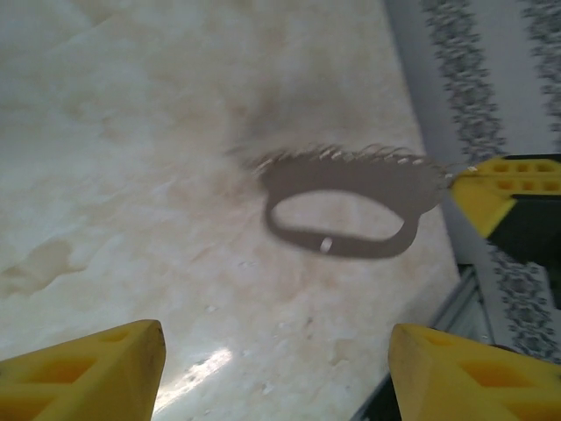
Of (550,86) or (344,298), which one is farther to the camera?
(550,86)

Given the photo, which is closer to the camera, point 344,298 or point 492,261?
point 344,298

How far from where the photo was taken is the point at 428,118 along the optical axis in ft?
2.179

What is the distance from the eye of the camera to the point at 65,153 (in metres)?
0.238

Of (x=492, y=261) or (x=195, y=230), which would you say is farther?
(x=492, y=261)

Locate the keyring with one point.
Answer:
[346, 203]

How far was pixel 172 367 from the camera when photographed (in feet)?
0.871

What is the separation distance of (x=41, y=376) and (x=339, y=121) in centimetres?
43.8

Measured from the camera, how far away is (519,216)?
207mm

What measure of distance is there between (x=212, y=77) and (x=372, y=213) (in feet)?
0.911

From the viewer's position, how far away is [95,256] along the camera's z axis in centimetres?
24.1

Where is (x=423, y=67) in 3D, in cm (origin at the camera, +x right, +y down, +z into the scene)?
(28.1, -27.5, 64.3)

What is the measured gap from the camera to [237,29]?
0.360 metres

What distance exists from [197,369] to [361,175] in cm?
20.1

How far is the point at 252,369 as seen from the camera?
313 mm

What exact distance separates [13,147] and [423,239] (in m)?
0.545

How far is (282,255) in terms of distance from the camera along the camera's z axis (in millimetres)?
357

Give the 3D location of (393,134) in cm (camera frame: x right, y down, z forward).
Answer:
(18.9, -12.6, 54.9)
